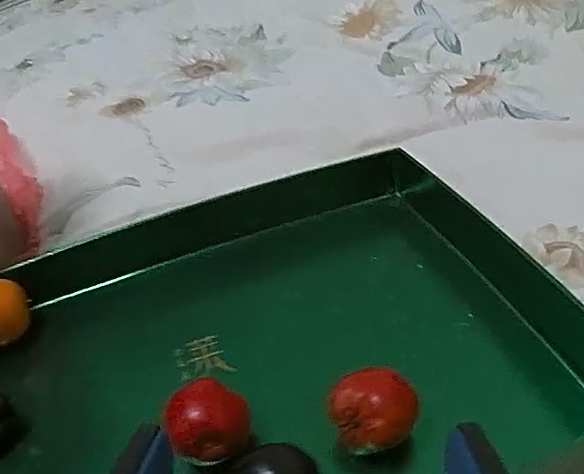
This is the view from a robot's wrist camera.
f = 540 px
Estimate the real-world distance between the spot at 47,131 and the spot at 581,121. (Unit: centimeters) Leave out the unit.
49.1
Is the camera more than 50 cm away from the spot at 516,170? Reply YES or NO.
NO.
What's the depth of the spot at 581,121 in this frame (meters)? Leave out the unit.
0.364
